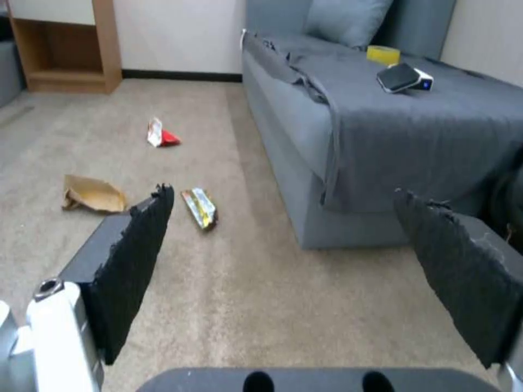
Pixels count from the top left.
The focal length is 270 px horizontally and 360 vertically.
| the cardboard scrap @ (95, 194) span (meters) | 0.16 |
